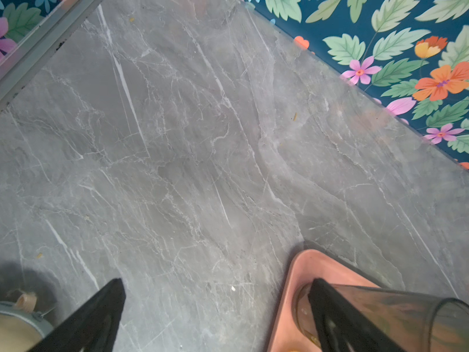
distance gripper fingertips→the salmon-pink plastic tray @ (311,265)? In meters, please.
0.215m
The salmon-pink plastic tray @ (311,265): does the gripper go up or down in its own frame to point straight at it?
down
